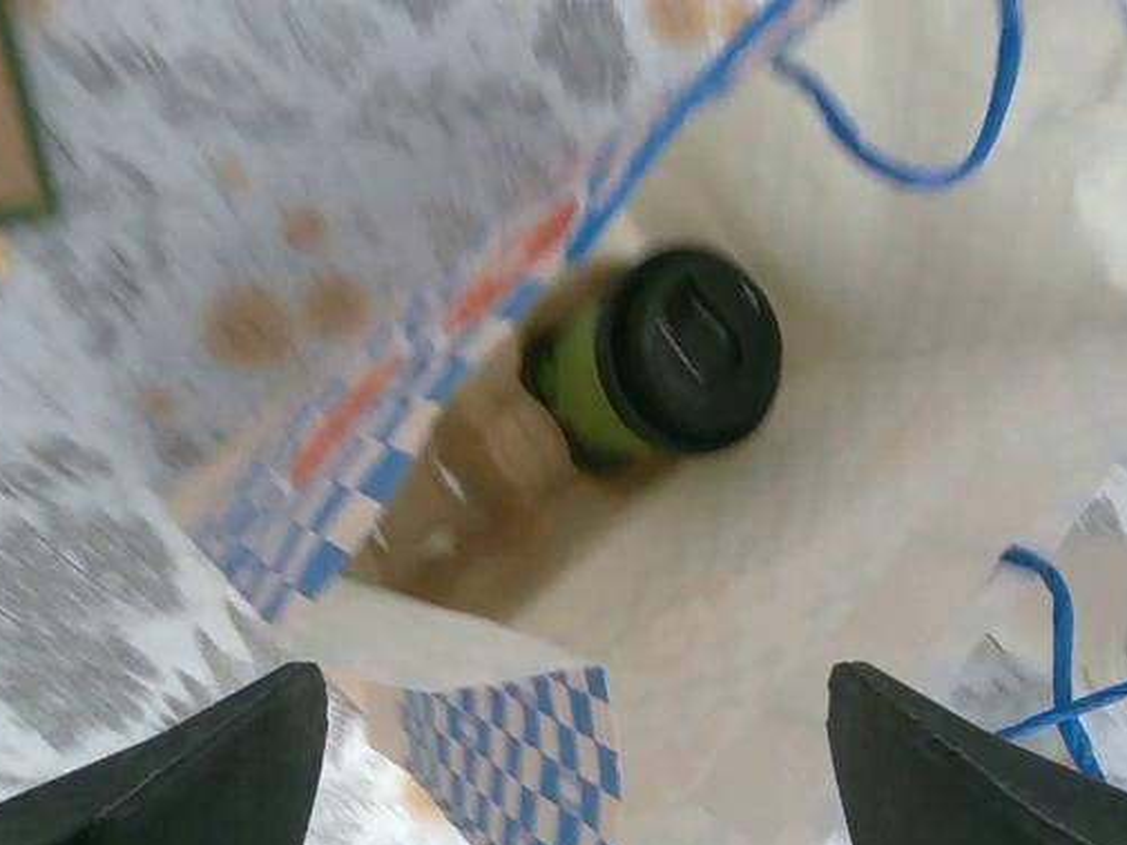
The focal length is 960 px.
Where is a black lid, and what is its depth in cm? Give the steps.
Position in the image: (659, 357)
Endpoints: (689, 248), (689, 451)
Apparent span = 451 - 248 = 203 px
Actual span ≈ 8.1 cm
Distance = focal length · actual span / apparent span = 960 · 8.1 / 203 = 38.3 cm
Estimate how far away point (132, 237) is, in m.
0.418
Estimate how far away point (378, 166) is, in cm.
46.0
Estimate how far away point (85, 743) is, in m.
0.420
